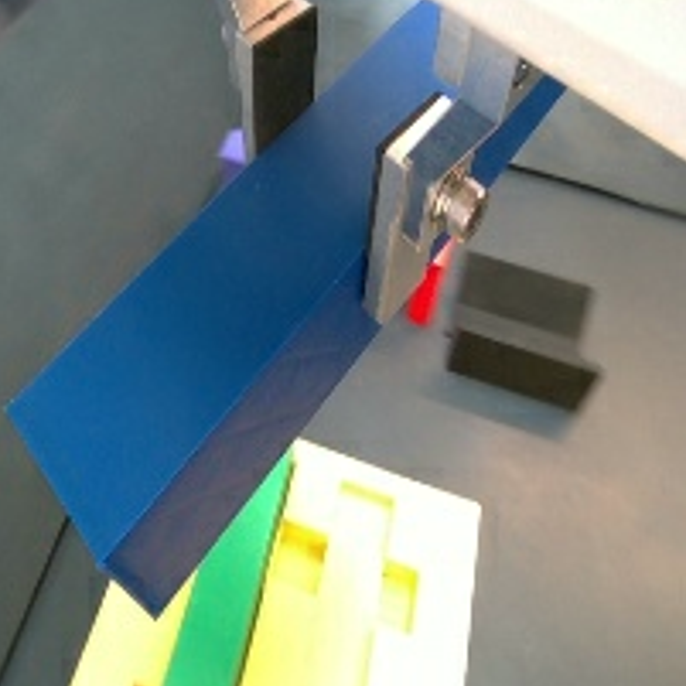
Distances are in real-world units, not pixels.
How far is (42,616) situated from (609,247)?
23.24 inches

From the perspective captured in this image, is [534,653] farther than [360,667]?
Yes

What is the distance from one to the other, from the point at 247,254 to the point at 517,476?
372mm

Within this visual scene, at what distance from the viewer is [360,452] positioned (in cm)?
45.8

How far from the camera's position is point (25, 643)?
0.36m

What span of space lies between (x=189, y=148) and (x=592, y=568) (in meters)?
0.48

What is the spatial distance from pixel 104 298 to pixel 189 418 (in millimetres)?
374

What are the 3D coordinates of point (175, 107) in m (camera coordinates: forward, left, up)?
(0.550, 0.177, 0.187)

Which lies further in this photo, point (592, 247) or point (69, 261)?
point (592, 247)

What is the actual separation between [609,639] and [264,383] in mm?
380

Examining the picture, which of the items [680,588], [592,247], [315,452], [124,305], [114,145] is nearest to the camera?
[124,305]

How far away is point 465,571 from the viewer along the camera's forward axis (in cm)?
36.4

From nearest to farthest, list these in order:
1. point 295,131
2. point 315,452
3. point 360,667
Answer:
point 295,131, point 360,667, point 315,452

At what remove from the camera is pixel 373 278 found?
0.489 feet

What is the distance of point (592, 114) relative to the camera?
609 mm

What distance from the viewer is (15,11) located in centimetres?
74.9

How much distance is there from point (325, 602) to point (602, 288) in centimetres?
38.1

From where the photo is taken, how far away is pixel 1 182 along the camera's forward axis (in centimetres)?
39.3

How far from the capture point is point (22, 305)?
39.5cm

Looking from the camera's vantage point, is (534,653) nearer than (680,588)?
Yes

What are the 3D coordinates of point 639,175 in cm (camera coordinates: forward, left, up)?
(61.6, -32.7, 13.9)

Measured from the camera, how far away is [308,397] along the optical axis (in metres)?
0.16

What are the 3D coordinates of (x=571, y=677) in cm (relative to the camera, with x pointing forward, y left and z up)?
(39.3, -16.1, -17.8)
